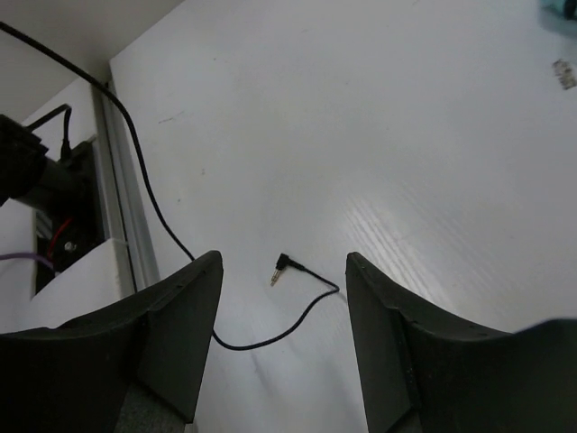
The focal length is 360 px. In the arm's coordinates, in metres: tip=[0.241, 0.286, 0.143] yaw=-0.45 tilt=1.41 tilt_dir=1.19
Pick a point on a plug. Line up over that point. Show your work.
Plug: pixel (280, 262)
Where the gripper would land: (360, 324)
Gap right in the picture ≈ -0.061 m
Gap up in the picture ≈ 0.056 m
Picture right, in the arm's axes = (cos(yaw), sin(yaw)) = (cos(-0.45), sin(-0.45)) = (0.900, -0.435)
Picture up, in the arm's axes = (-sin(yaw), cos(yaw)) = (0.435, 0.900)
Move = gap right × picture right + gap up × picture up = -0.061 × (0.900, -0.435) + 0.056 × (0.435, 0.900) = (-0.031, 0.077) m
Goal = tip + move = (0.241, 0.286) + (-0.031, 0.077) = (0.210, 0.363) m
Length of the move = √((-0.031)² + 0.077²) = 0.083 m
Lined up already (within 0.02 m)? 0.083 ≥ 0.02, so no
